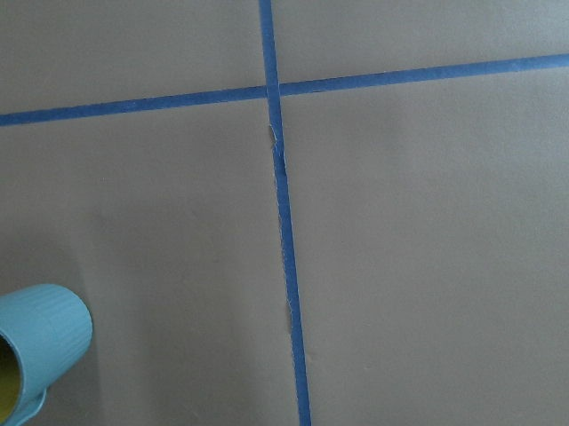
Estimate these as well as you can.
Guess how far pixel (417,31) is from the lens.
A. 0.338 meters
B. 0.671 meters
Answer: A.
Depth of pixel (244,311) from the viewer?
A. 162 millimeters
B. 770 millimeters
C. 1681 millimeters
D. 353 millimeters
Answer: D.
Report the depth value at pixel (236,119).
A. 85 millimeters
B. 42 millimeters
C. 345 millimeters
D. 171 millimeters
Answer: C.
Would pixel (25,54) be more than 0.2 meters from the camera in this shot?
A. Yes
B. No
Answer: A.
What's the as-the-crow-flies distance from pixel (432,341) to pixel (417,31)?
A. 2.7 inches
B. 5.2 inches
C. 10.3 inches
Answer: C.
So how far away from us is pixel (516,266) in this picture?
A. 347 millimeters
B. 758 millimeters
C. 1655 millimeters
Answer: A.
